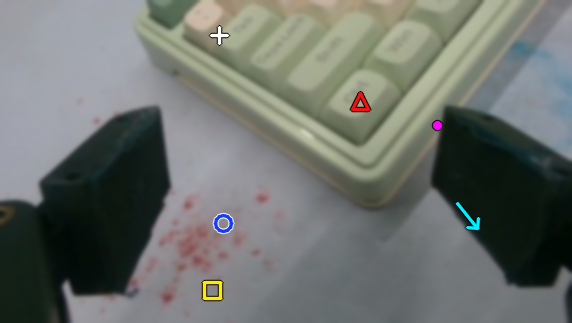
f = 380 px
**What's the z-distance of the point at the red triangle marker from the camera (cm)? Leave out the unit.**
11.7

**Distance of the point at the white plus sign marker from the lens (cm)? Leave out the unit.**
14.6

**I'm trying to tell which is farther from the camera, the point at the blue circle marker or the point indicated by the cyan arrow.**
point at the blue circle marker

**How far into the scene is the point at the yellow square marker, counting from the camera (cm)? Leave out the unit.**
13.5

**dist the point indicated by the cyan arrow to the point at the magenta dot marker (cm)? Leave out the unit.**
4.7

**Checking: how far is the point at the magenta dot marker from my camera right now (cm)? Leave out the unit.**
12.6

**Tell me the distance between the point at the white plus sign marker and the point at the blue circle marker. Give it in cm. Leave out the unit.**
7.3

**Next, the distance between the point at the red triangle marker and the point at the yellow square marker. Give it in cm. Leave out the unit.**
8.3

